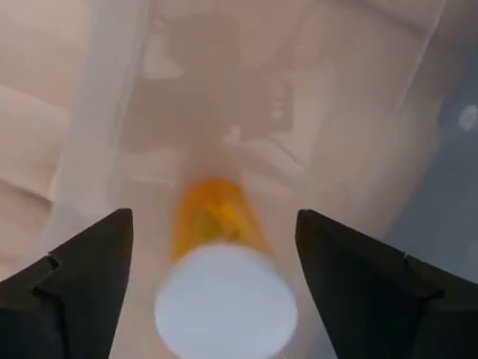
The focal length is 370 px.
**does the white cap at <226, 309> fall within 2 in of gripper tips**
yes

